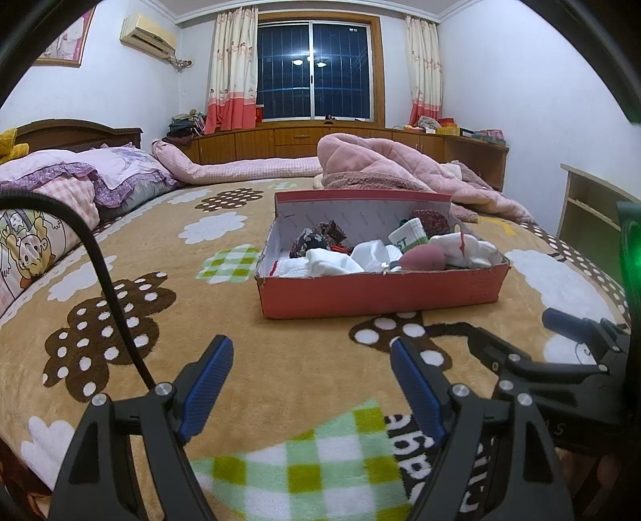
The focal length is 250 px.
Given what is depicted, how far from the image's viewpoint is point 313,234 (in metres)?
0.256

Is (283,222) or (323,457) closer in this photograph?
(323,457)

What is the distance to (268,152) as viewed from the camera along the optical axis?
210.1 cm

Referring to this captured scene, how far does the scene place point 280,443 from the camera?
129mm

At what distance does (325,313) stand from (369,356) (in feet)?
0.200

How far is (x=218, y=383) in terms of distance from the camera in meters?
0.091

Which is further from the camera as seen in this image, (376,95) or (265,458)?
(376,95)

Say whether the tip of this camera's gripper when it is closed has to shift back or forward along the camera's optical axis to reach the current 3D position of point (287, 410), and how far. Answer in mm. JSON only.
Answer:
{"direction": "forward", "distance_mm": 21}

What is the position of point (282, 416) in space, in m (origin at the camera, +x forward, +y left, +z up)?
(0.147, 0.018, -0.097)

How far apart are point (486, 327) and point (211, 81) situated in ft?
9.538

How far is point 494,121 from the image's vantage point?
52.81 inches

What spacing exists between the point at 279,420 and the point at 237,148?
241.1cm

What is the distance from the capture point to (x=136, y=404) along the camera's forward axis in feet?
0.198

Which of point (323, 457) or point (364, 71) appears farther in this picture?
point (364, 71)

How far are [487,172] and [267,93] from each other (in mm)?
2447

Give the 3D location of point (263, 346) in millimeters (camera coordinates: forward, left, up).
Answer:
(206, 40, -63)

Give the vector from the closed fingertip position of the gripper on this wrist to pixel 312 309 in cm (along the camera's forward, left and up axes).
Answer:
(9.8, -0.3, 0.1)

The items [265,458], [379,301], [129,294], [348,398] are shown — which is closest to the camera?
[265,458]

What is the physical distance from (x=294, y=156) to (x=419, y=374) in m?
2.365

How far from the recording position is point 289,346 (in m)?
0.205

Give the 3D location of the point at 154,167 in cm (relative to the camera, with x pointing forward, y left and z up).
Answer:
(88.0, 70.5, 48.4)

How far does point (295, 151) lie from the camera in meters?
2.118

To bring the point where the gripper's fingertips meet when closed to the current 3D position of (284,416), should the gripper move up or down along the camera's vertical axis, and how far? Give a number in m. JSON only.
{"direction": "down", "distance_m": 0.062}

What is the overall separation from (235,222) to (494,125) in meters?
2.275

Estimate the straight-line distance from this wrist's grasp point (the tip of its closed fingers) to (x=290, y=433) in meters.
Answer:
0.070

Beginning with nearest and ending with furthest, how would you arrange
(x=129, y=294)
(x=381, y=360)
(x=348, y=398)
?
(x=348, y=398), (x=381, y=360), (x=129, y=294)

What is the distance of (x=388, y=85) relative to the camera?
2.053 meters
